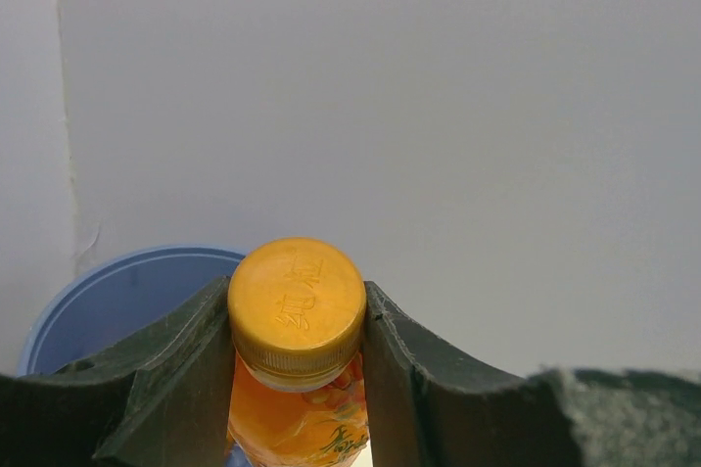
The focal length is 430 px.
Operator: Width across the orange cap near [295, 291], please.
Robot: around 0.036 meters
Operator: Work out how far the orange bottle near [298, 426] is from the camera's viewpoint.
Robot: around 0.139 meters
Operator: How far is the orange cap near [295, 291] from where the picture was taken?
Robot: around 0.117 meters
